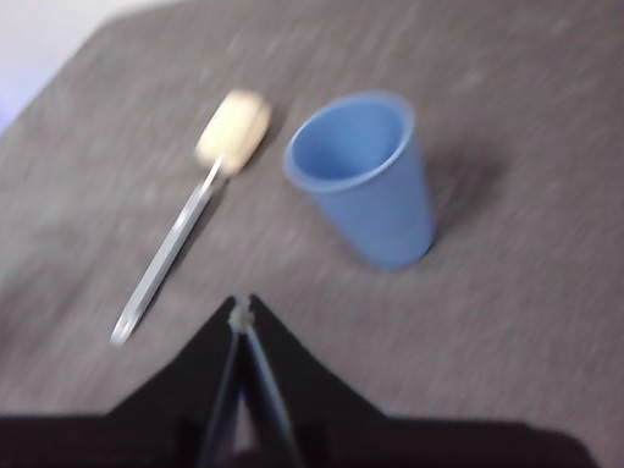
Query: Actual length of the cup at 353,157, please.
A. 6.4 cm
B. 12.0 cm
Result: B
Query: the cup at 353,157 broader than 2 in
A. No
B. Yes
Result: B
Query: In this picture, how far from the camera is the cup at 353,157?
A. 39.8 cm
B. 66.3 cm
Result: A
